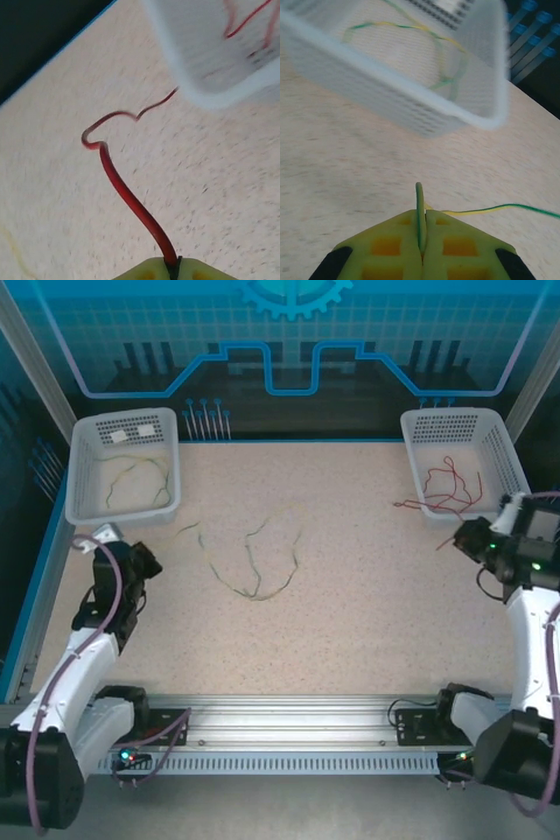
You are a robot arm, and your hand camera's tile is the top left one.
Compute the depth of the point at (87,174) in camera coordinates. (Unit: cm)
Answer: I'd say 46.0 cm.
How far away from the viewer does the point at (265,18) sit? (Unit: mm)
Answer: It's roughly 335 mm from the lens.
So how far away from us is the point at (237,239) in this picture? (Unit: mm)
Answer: The depth is 297 mm.
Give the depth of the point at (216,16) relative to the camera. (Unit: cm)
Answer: I'd say 36.9 cm.
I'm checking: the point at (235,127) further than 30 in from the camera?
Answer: No.
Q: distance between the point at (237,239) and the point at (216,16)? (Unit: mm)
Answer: Estimated: 244 mm.
